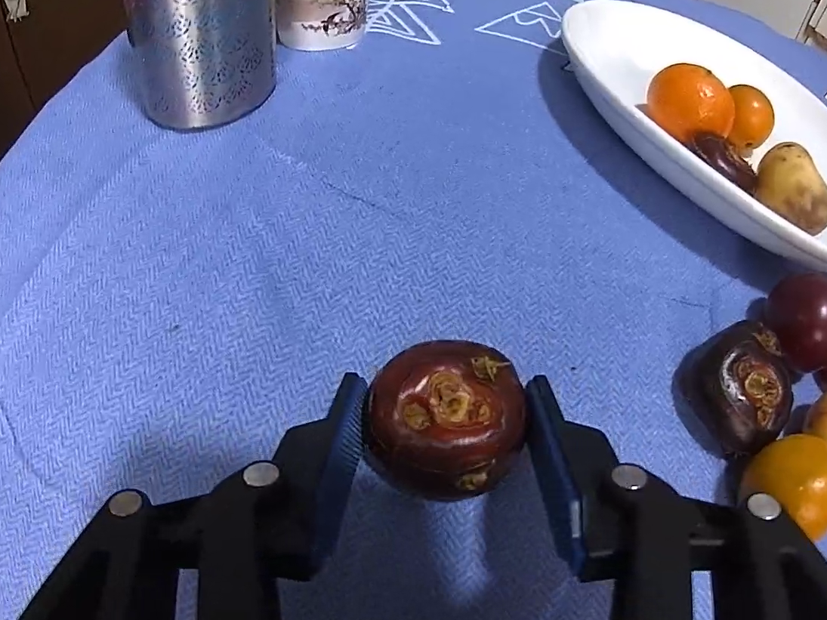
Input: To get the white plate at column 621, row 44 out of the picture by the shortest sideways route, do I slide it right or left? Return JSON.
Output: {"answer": "right"}
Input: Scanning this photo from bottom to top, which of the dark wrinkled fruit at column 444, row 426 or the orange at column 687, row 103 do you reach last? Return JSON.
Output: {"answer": "the orange"}
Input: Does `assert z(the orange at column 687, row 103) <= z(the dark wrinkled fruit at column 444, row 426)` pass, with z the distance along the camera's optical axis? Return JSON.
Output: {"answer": "no"}
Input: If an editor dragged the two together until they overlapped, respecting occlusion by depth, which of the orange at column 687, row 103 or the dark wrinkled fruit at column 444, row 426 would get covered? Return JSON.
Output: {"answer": "the orange"}
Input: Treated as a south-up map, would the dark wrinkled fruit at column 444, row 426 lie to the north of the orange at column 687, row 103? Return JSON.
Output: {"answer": "yes"}
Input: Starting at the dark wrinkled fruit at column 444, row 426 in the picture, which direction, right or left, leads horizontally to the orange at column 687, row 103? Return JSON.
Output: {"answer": "right"}
